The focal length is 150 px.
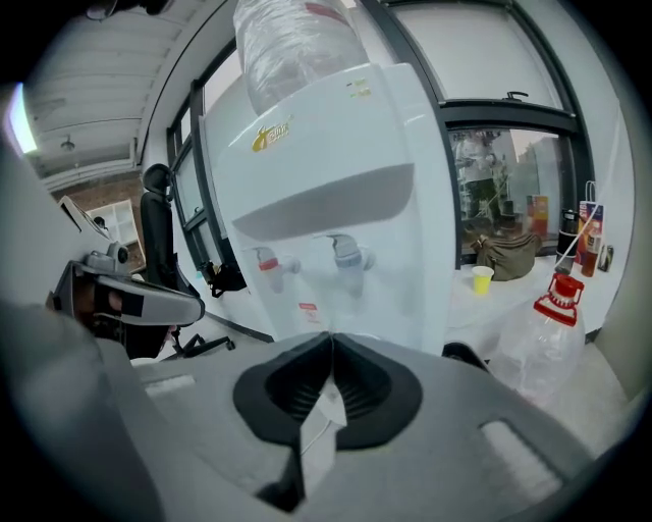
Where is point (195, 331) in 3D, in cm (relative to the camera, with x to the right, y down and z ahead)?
(-139.2, 74.8, 121.2)

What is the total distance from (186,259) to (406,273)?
2552 millimetres

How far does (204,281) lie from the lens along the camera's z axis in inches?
55.48

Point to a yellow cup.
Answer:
(481, 278)

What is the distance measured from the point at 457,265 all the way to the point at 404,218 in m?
0.693

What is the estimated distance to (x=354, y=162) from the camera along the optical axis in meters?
0.119

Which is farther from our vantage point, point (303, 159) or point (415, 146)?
point (303, 159)

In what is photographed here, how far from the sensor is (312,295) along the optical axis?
0.798 feet

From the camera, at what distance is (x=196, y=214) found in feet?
4.503

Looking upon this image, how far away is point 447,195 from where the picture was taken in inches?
4.03

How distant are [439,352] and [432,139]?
0.755 ft

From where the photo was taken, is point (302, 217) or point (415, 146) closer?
point (415, 146)

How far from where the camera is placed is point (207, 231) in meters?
1.661

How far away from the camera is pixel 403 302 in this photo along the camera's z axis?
0.168 m

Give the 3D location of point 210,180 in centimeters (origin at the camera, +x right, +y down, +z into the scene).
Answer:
(-112.8, -74.9, 115.4)

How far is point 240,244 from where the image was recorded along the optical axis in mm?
231

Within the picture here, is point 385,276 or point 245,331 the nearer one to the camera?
point 385,276

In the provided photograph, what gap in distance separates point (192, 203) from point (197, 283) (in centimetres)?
98.8
